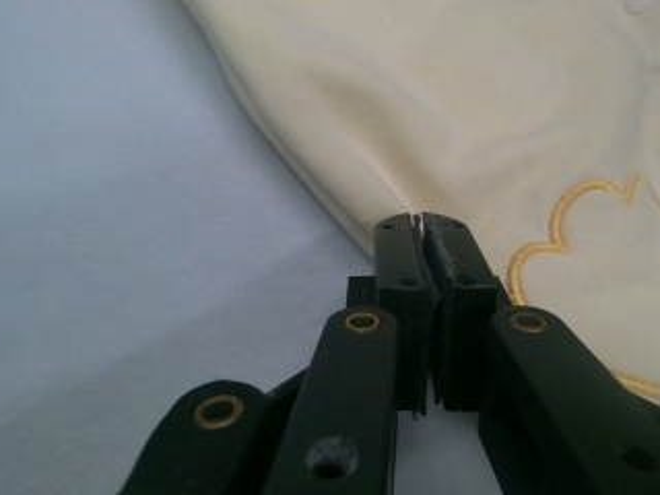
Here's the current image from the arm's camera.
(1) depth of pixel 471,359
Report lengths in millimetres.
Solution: roughly 75 millimetres
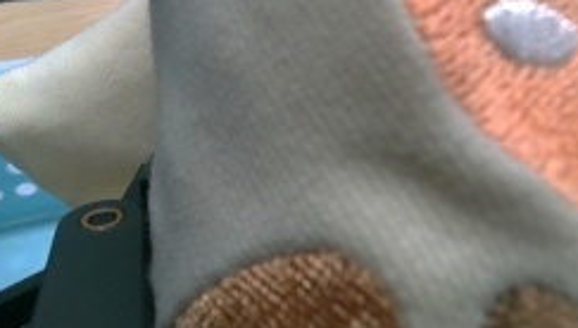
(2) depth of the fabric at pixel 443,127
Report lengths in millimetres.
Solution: roughly 54 millimetres
